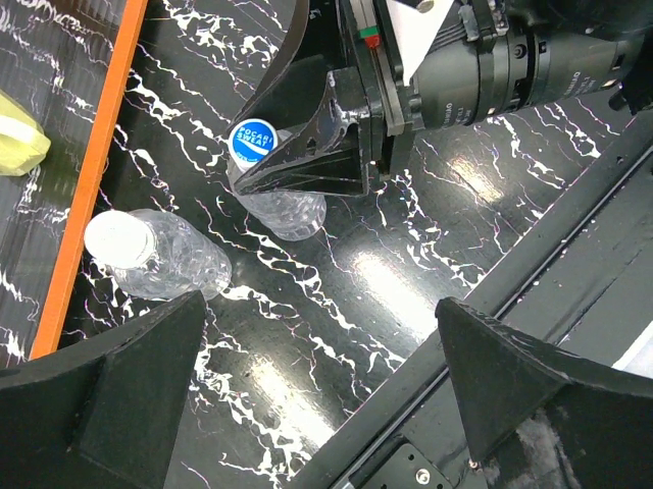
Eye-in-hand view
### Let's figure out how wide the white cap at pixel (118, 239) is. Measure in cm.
The real width of the white cap at pixel (118, 239) is roughly 3.7 cm.

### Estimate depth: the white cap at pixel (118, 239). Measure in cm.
Looking through the camera, the white cap at pixel (118, 239) is about 22.1 cm away.

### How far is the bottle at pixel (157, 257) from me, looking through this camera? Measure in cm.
Looking through the camera, the bottle at pixel (157, 257) is about 25.3 cm away.

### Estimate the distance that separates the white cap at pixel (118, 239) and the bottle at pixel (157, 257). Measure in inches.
A string stretched from the white cap at pixel (118, 239) to the bottle at pixel (157, 257) would measure 1.4 in.

